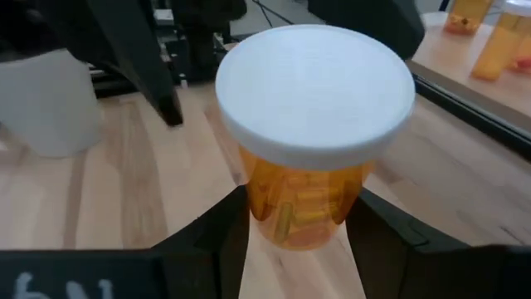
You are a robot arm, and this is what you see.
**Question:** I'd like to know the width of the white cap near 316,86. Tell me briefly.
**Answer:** Edge to edge, the white cap near 316,86 spans 1.7 in.

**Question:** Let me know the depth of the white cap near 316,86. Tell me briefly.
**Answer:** The white cap near 316,86 appears at a camera distance of 2.4 in.

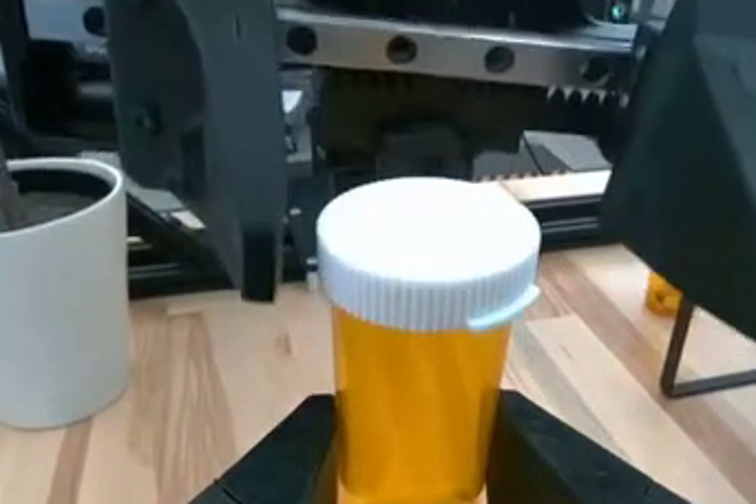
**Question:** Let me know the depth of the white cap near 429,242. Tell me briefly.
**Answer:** The white cap near 429,242 appears at a camera distance of 3.3 in.

